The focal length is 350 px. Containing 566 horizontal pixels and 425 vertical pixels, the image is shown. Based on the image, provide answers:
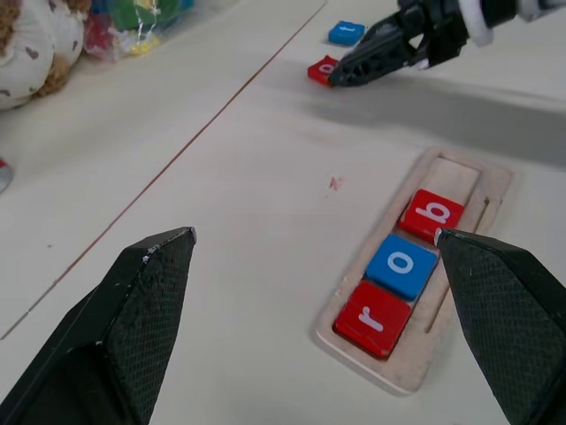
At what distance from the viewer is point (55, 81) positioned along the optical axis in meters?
0.348

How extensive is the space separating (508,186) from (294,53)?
9.39 inches

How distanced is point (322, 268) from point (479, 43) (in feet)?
0.624

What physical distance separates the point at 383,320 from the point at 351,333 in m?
0.018

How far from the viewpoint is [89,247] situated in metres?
0.239

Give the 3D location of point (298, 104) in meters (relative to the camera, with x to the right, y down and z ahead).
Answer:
(0.014, -0.096, 0.308)

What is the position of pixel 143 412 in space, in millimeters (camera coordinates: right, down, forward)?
(-27, 39, 68)

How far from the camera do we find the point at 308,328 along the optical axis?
0.628 ft

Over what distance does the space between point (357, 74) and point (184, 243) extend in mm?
248

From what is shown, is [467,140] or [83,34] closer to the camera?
[467,140]

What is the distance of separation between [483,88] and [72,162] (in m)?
0.353

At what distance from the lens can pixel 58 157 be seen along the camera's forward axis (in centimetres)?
30.0

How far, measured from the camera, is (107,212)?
10.01 inches

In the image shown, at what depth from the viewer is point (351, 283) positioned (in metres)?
0.201

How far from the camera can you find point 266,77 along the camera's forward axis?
339mm

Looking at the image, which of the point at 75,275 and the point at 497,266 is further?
the point at 75,275

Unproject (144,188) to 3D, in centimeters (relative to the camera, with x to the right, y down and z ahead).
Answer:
(-10.5, -1.9, 26.6)

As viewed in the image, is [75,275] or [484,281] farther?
[75,275]

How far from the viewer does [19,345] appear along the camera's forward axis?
0.664 feet

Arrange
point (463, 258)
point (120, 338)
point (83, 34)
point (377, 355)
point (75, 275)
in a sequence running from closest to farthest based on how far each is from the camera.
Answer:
point (120, 338) < point (463, 258) < point (377, 355) < point (75, 275) < point (83, 34)

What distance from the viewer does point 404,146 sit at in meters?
0.265

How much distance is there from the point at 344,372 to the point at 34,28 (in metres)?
0.366

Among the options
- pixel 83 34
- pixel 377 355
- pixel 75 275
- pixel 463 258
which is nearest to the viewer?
pixel 463 258
